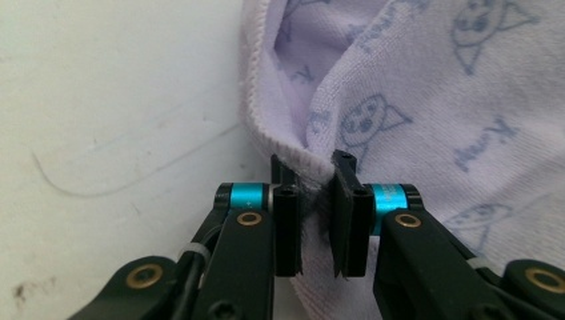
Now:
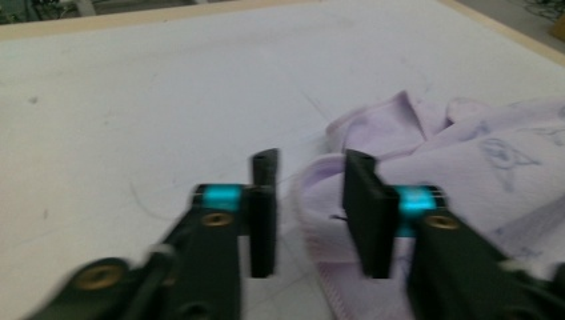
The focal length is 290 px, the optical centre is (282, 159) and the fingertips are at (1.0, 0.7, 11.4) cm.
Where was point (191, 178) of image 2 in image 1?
[116, 135]
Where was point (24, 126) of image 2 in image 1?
out of view
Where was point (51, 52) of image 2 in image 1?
out of view
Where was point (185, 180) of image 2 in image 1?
[110, 139]
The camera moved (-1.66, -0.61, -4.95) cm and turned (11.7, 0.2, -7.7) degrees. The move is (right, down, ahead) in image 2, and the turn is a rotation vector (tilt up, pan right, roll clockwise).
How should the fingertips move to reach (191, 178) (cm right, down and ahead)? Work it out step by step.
Match in image 1: (116, 135)
Lens distortion: small
With the camera's turn undone = (116, 135) rotated by (-11.7, -0.2, 7.7) degrees = (116, 172)
Disparity in x = 116 − 191 = -75 px
Pixels from centre = 116 − 282 = -166 px
Depth = (focal length × move right − pixels from centre × move ahead) / disparity = (290 × (-1.66) − (-166) × (-4.95)) / (-75) = (-481.4 − 821.7) / (-75) = -1303.1 / (-75) = 17.4 cm
Right of the camera = (x − centre x) × depth / focal length = (191 − 282) × 17.4 / 290 = -5.5 cm
Down from the camera = (y − centre y) × depth / focal length = (178 − 159) × 17.4 / 290 = 1.1 cm
Offset = (right, down, depth) − fingertips = (-5.5, 1.1, 17.4) − (1.0, 0.7, 11.4) = (-6.5, 0.4, 6.0) cm
Between the fingers? no
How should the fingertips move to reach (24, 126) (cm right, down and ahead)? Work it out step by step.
Match in image 1: out of view, so can't triangulate
Depth by eye ≈ 18.7 cm
Right of the camera ≈ -16.8 cm
Down from the camera ≈ -2.2 cm
Offset = (right, down, depth) − fingertips = (-16.8, -2.2, 18.7) − (1.0, 0.7, 11.4) = (-17.8, -2.9, 7.3) cm
Between the fingers? no
